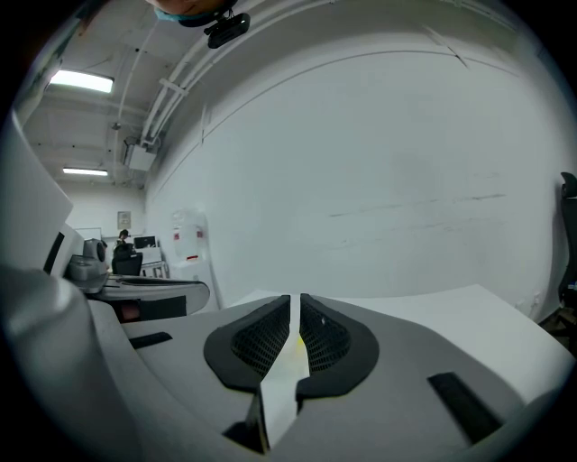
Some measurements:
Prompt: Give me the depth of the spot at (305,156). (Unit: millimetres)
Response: 685 mm

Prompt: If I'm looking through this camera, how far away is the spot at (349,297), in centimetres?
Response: 60.1 cm

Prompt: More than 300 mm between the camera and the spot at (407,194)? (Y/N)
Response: Y

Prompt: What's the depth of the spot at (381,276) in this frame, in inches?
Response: 21.1 in

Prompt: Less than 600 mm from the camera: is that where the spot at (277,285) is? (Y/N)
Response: N

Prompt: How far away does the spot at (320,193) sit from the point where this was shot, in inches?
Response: 25.9 in

